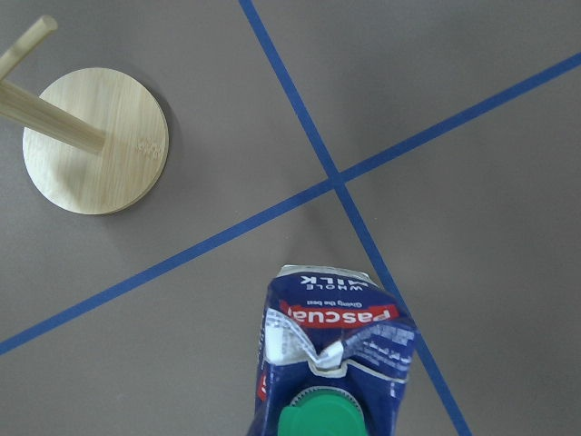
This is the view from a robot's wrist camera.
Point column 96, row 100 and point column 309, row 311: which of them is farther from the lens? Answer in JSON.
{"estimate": "point column 96, row 100"}

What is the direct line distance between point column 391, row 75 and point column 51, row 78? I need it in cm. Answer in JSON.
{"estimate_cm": 30.5}

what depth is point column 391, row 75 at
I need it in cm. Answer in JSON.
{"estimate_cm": 36.7}

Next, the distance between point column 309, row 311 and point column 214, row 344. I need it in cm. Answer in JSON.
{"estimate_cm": 18.6}

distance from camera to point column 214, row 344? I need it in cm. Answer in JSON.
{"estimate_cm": 36.3}

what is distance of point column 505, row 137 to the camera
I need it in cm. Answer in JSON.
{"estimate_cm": 36.0}

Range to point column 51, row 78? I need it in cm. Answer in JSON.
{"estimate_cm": 38.2}

